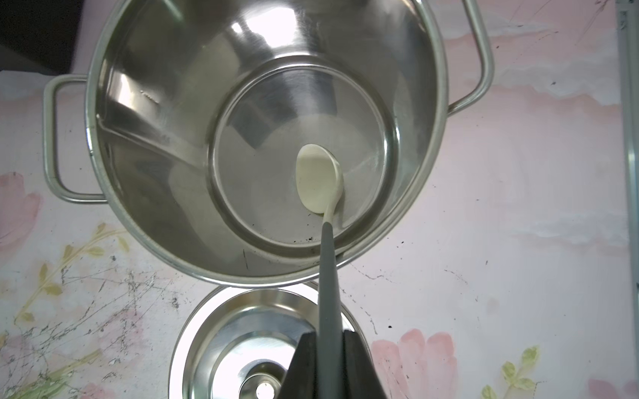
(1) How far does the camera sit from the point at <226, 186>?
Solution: The point at <226, 186> has a depth from the camera of 351 mm.
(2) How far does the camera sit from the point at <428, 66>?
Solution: The point at <428, 66> has a depth from the camera of 184 mm.
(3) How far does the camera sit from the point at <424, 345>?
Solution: The point at <424, 345> has a depth from the camera of 309 mm.
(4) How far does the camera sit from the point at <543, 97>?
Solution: The point at <543, 97> has a depth from the camera of 323 mm.
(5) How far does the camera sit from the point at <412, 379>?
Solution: The point at <412, 379> has a depth from the camera of 306 mm.
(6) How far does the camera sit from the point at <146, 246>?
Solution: The point at <146, 246> has a depth from the camera of 179 mm.
